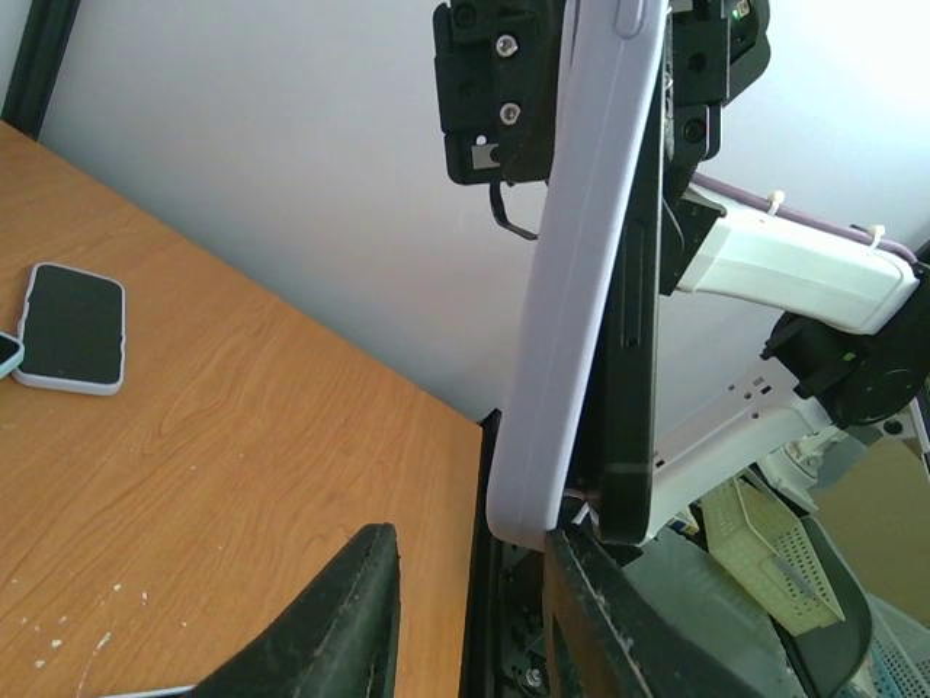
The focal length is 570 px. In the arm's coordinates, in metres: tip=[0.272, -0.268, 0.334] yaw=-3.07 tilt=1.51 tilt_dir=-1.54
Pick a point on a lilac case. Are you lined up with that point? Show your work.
Lilac case: at (581, 291)
Spot straight below the gripper: (468, 558)
Error right in the picture ≈ -0.011 m (measured parallel to the ground, though from here the point appears right of the landing spot)
Error up in the picture ≈ 0.010 m
Picture right, in the arm's axes = (cos(yaw), sin(yaw)) = (cos(-3.07), sin(-3.07)) = (-0.997, -0.072)
Picture up, in the arm's axes = (-sin(yaw), cos(yaw)) = (0.072, -0.997)
Move = error right · picture right + error up · picture up = -0.011 · (-0.997, -0.072) + 0.010 · (0.072, -0.997) = (0.012, -0.009) m
Goal = tip + move = (0.272, -0.268) + (0.012, -0.009) = (0.284, -0.277) m
Distance to move = √(0.012² + (-0.009)²) = 0.015 m
Lined up (within 0.02 m)? 0.015 < 0.02, so yes
